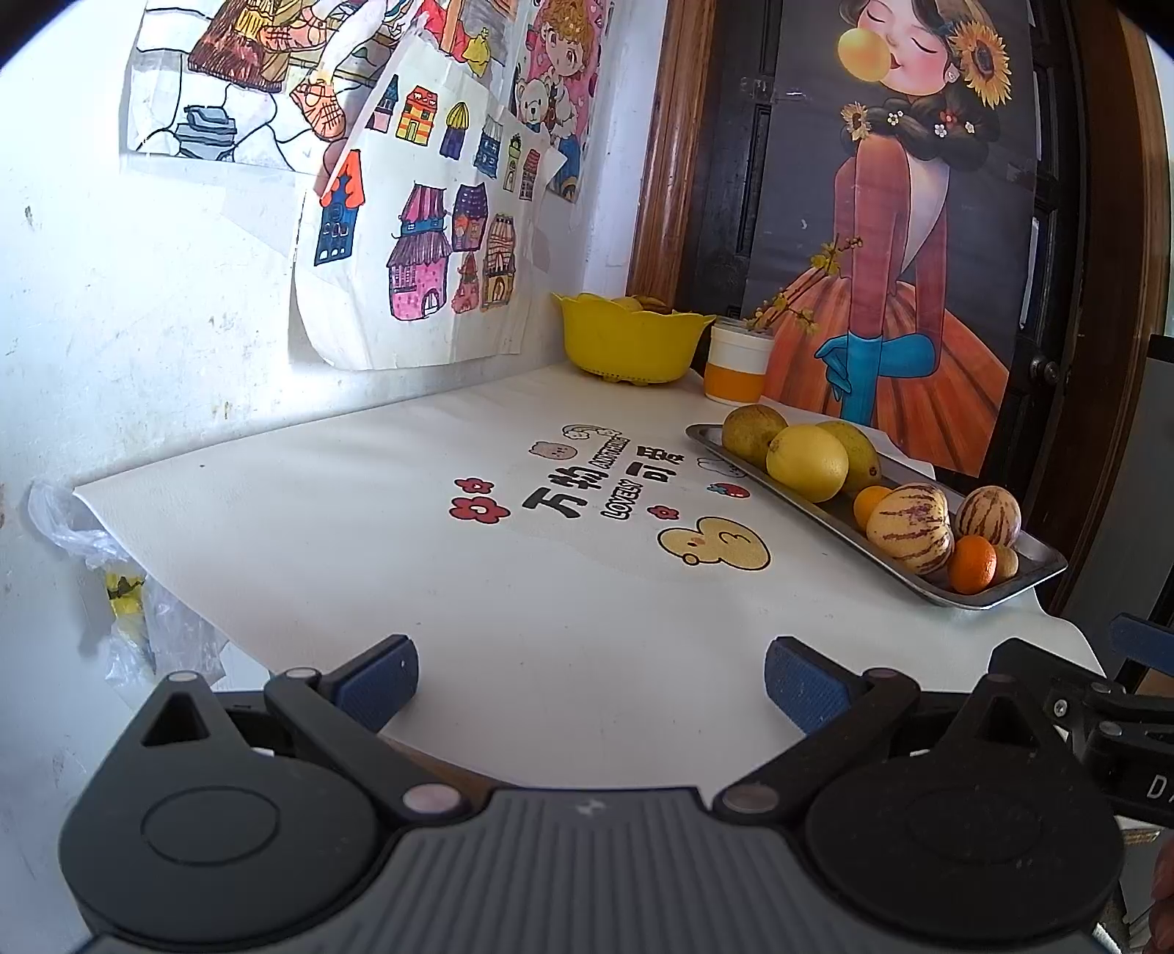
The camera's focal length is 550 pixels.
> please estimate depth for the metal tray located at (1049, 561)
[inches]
11in
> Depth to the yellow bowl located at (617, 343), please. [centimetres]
62cm
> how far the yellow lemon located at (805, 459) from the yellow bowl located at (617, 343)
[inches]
14in
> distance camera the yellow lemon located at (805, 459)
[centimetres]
34cm
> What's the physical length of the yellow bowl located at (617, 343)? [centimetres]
16cm
